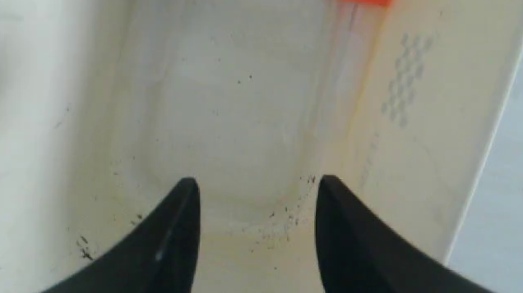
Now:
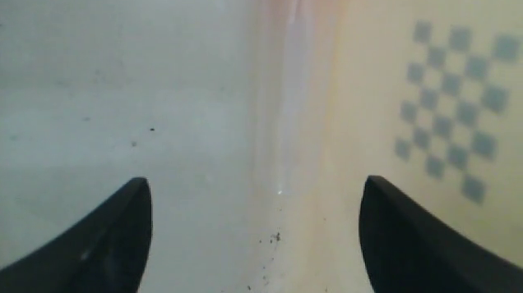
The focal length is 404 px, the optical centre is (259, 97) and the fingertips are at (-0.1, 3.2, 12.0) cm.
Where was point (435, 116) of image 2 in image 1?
[399, 85]
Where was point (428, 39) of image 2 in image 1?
[405, 43]
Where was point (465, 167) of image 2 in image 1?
[402, 110]
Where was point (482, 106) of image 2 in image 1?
[415, 75]
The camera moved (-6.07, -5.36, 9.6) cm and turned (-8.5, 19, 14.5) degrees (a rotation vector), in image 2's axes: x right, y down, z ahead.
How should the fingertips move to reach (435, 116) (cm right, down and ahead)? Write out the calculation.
Same point in image 1: (399, 85)
Lens distortion: small
Without the rotation = (399, 85) rotated by (8.5, -19, -14.5) degrees = (248, 10)
Parallax in x = 248 − 435 = -187 px
Pixels from centre = 248 − 259 = -11 px
Depth = (focal length × move right − pixels from centre × move ahead) ÷ parallax = (404 × (-6.07) − (-11) × 9.6) ÷ (-187) = (-2452.28 − (-105.6)) ÷ (-187) = -2346.68 ÷ (-187) = 12.5 cm
Right of the camera = (x − centre x) × depth ÷ focal length = (435 − 259) × 12.5 ÷ 404 = 5.4 cm
Down from the camera = (y − centre y) × depth ÷ focal length = (116 − 97) × 12.5 ÷ 404 = 0.6 cm
From the fingertips = (right, down, depth) − fingertips = (5.4, 0.6, 12.5) − (-0.1, 3.2, 12.0) = (5.5, -2.6, 0.5) cm
Would the fingertips close on that exact spot? no
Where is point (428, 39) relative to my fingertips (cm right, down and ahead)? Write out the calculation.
Same point in image 1: (405, 43)
Lens distortion: small
Without the rotation = (405, 43) rotated by (8.5, -19, -14.5) degrees = (244, -33)
Parallax in x = 244 − 428 = -184 px
Pixels from centre = 244 − 259 = -15 px
Depth = (focal length × move right − pixels from centre × move ahead) ÷ parallax = (404 × (-6.07) − (-15) × 9.6) ÷ (-184) = (-2452.28 − (-144)) ÷ (-184) = -2308.28 ÷ (-184) = 12.5 cm
Right of the camera = (x − centre x) × depth ÷ focal length = (428 − 259) × 12.5 ÷ 404 = 5.2 cm
Down from the camera = (y − centre y) × depth ÷ focal length = (39 − 97) × 12.5 ÷ 404 = -1.8 cm
From the fingertips = (right, down, depth) − fingertips = (5.2, -1.8, 12.5) − (-0.1, 3.2, 12.0) = (5.3, -5.0, 0.5) cm
Would the fingertips close on that exact spot? no
